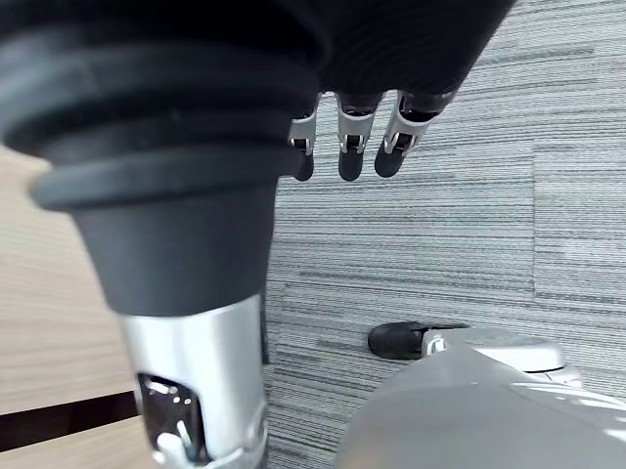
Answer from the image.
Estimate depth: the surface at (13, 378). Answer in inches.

around 11.8 inches

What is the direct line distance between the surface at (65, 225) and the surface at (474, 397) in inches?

around 16.9 inches

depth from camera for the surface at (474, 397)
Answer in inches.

around 6.1 inches

